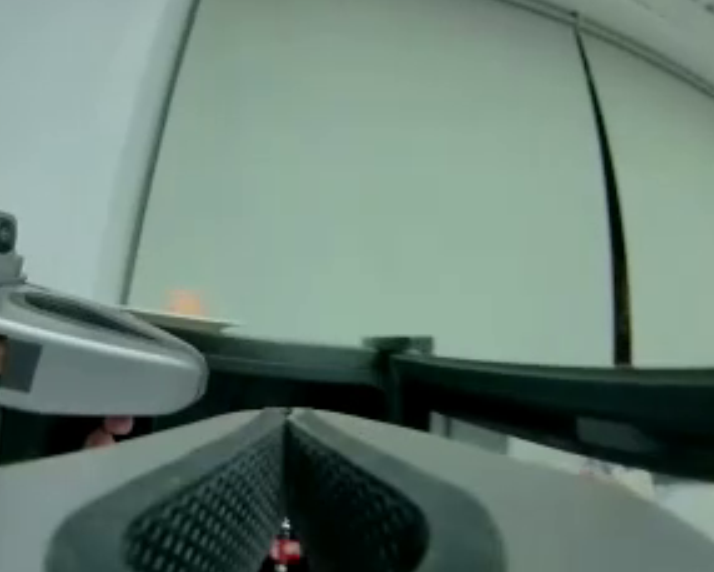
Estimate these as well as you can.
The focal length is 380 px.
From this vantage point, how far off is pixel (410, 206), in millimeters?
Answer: 1221
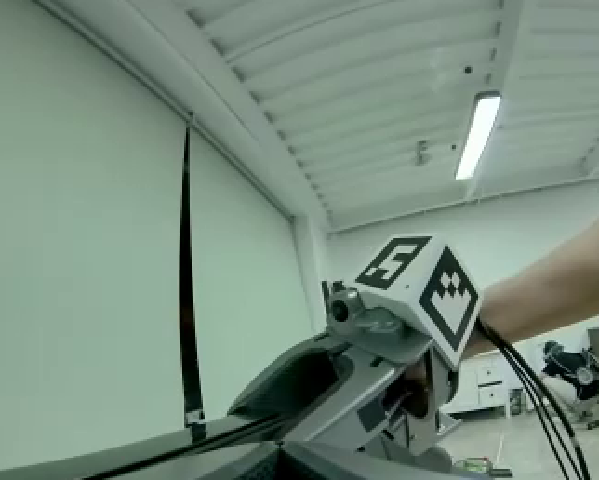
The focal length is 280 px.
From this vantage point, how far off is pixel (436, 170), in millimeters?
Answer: 3335
